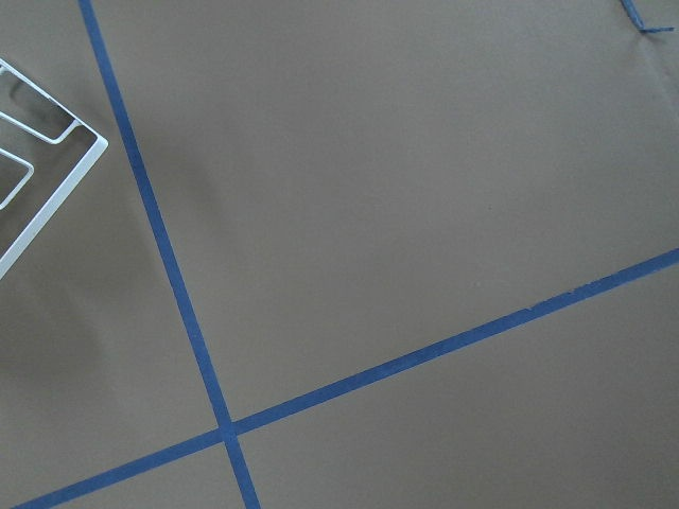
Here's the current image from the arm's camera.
If you measured straight from the spot at pixel 112,105 to the spot at pixel 62,490 with a ruler, what would you get? A rough figure will do.
approx 29 centimetres

If you measured straight from the spot at pixel 620,63 to the spot at pixel 593,280 with a ruler, what would you get? A rough figure will do.
approx 17 centimetres

If you measured straight from the spot at pixel 127,326 to the spot at pixel 424,121 with a ruler, what would you get? A rough figure will do.
approx 27 centimetres

How far is the spot at pixel 620,63 from me, looking through this camera? A rough figure will do.
Roughly 37 centimetres.

